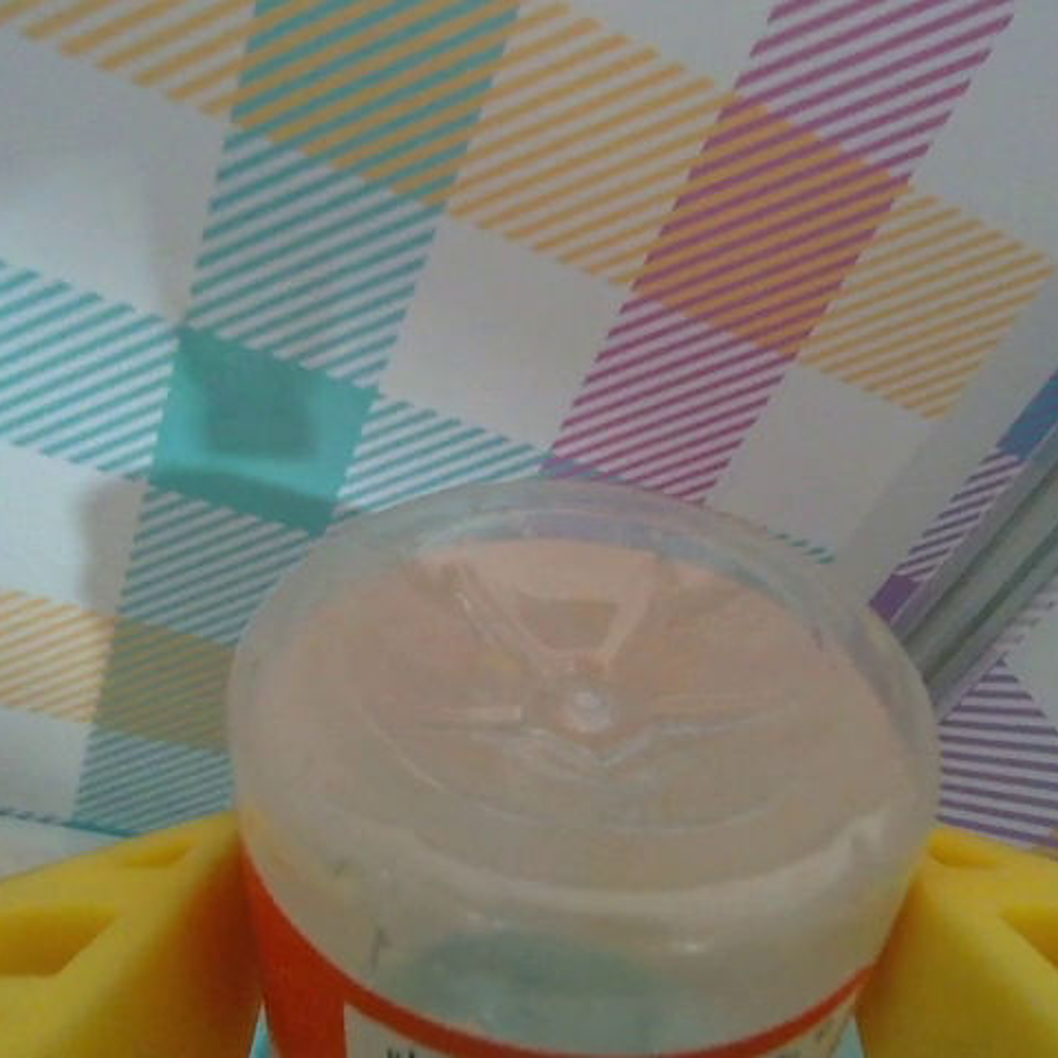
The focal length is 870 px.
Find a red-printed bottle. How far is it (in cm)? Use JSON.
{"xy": [587, 765], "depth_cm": 7.0}
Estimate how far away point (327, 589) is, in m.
0.085
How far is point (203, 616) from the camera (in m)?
0.464
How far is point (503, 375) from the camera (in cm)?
40.0
